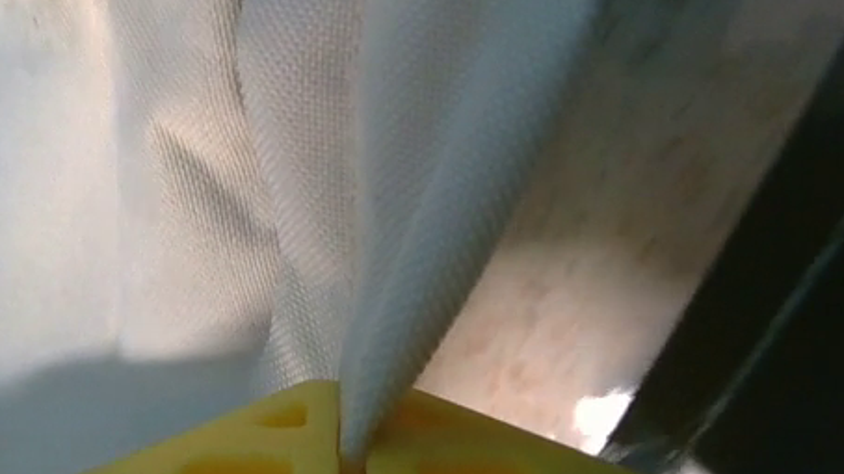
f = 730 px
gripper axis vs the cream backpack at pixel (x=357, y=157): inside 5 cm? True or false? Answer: true
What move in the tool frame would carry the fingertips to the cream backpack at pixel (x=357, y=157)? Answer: right by 0.1 cm, then up by 2.8 cm, then forward by 1.9 cm
